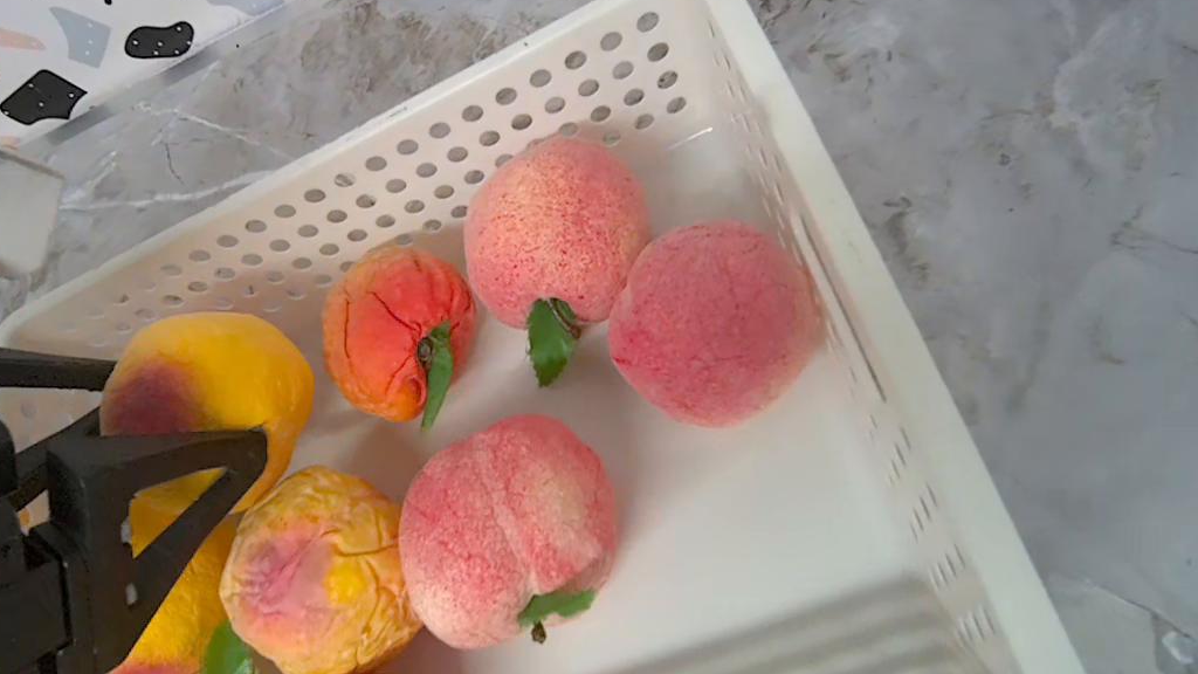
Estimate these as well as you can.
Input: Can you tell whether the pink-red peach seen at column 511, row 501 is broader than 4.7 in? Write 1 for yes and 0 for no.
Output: 0
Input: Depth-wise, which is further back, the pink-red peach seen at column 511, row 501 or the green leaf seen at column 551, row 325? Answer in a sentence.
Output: Of the pink-red peach seen at column 511, row 501 and the green leaf seen at column 551, row 325, the one with the larger depth is the green leaf.
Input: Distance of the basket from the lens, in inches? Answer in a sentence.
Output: The estimated depth of the basket from the camera is 10.4 in.
